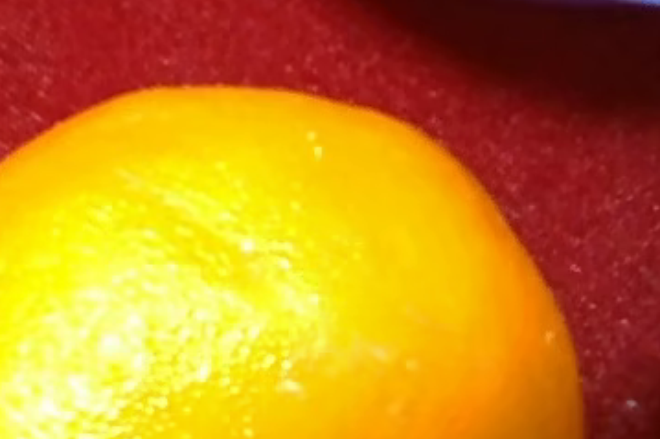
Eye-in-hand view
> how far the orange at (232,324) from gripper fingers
31 millimetres
